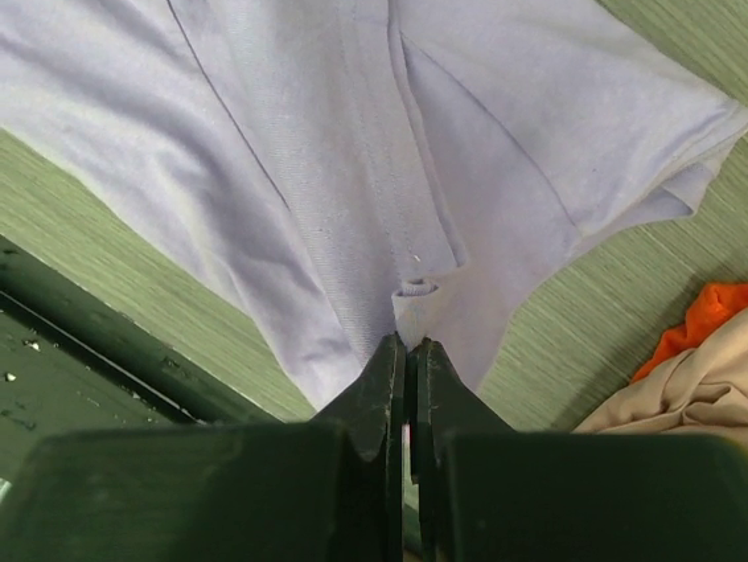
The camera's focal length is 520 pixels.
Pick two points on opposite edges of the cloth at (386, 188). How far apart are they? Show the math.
Actual size ≈ 31.1 cm
Endpoints: (89, 188), (705, 188)
Size in the image = 705 − 89 = 616 px
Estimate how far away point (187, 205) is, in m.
0.262
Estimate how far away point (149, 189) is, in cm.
26.2
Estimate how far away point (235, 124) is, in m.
0.256
